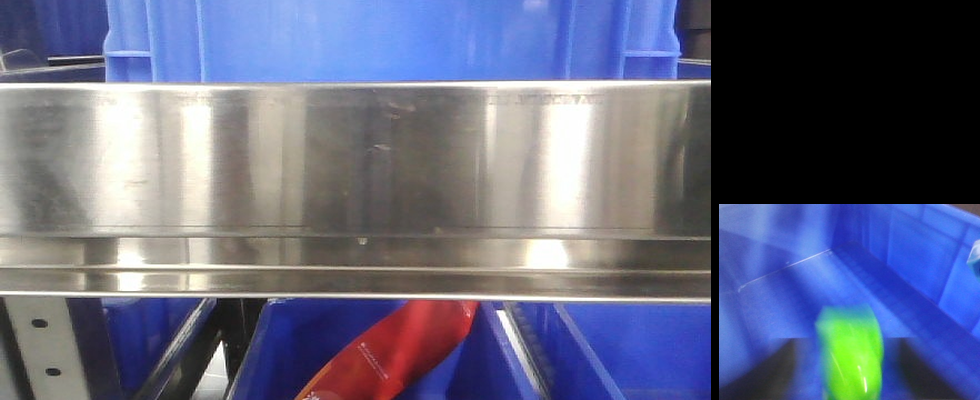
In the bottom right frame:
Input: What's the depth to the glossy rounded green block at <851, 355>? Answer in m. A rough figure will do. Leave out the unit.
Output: 0.15
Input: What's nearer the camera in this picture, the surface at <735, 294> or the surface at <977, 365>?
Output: surface at <977, 365>
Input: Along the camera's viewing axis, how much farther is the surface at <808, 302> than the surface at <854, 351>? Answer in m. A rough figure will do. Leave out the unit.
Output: 0.22
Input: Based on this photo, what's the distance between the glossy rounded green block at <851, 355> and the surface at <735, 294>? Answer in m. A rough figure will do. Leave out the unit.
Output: 0.34
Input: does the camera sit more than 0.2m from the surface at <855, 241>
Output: Yes.
